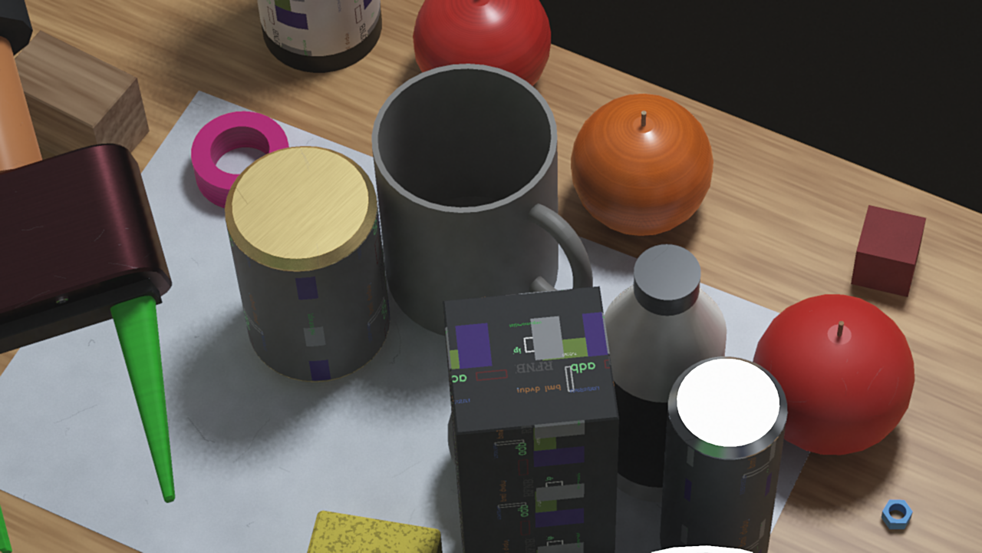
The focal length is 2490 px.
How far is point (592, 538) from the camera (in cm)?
110.1
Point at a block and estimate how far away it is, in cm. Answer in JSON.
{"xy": [78, 97], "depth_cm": 132.1}
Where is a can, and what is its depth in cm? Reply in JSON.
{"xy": [722, 456], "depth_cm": 109.5}
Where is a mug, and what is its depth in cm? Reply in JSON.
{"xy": [469, 163], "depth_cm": 130.9}
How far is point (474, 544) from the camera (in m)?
1.094
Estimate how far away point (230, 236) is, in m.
1.201
